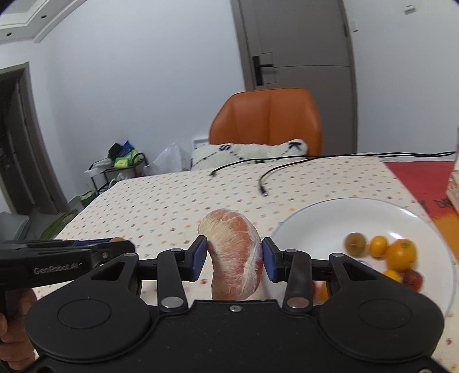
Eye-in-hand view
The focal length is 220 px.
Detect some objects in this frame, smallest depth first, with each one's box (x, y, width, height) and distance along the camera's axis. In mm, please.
orange fruit: [383, 270, 19, 13], 151 mm
orange fruit: [385, 239, 32, 33], 159 mm
orange fruit: [369, 236, 19, 22], 190 mm
brown round fruit: [344, 233, 23, 24], 202 mm
large white plate: [262, 198, 194, 117], 244 mm
orange leather chair: [209, 88, 113, 68], 815 mm
white patterned cushion: [191, 139, 117, 31], 832 mm
gray door: [239, 0, 118, 154], 1278 mm
white plastic bag: [144, 142, 46, 34], 1597 mm
small black side table: [89, 153, 59, 42], 1854 mm

